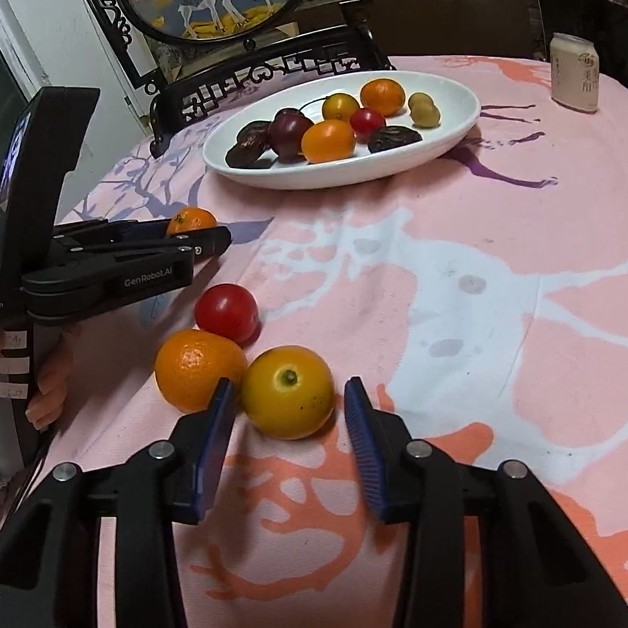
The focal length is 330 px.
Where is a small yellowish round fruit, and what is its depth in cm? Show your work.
Location: (287, 387)
Edges: (241, 392), (334, 392)
Apparent span = 334 − 241 = 93 px
Real span ≈ 3.4 cm
Depth = focal length × real span / apparent span = 330 × 3.4 / 93 = 12.1 cm
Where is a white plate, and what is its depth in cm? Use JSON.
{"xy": [458, 104], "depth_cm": 23.3}
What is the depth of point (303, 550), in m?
0.096
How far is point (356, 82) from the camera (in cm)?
33.1
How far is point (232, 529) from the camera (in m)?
0.108
